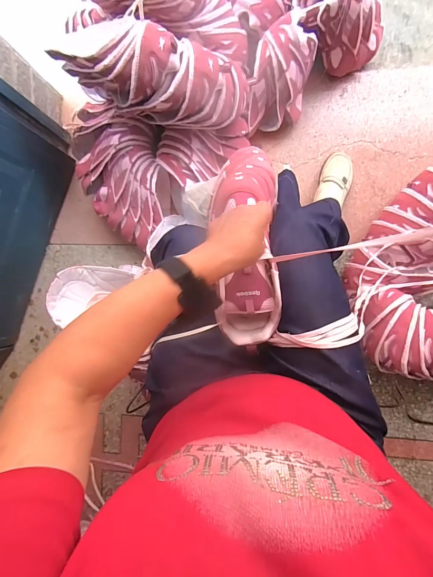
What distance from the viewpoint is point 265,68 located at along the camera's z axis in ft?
2.68

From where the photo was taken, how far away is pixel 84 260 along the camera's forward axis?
1002 mm

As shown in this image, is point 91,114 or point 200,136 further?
point 91,114

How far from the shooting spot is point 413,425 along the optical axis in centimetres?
88.6

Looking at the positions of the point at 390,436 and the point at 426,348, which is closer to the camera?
the point at 426,348

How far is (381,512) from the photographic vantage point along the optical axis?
18.8 centimetres

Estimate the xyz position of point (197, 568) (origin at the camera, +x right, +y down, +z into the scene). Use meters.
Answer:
(-0.010, 0.150, 0.165)

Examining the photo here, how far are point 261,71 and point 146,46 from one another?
0.33 m

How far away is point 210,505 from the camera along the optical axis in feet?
0.62

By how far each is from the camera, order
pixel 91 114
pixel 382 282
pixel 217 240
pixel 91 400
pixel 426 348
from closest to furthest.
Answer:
1. pixel 91 400
2. pixel 217 240
3. pixel 426 348
4. pixel 382 282
5. pixel 91 114

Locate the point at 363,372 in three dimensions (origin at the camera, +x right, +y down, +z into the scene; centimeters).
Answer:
(21.6, 12.5, 45.6)

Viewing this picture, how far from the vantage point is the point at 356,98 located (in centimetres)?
93.3

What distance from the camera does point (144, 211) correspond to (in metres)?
0.86

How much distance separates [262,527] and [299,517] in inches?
0.94

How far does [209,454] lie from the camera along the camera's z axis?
23.3 centimetres

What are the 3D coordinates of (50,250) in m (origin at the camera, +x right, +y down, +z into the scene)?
(-0.544, -0.123, 1.012)

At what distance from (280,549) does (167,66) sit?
0.80m

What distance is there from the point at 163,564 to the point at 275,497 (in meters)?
0.07

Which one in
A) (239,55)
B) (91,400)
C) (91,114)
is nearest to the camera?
(91,400)

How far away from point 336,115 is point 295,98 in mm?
155

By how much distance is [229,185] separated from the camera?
487 millimetres

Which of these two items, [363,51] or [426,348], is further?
[363,51]

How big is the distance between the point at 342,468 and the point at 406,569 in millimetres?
83
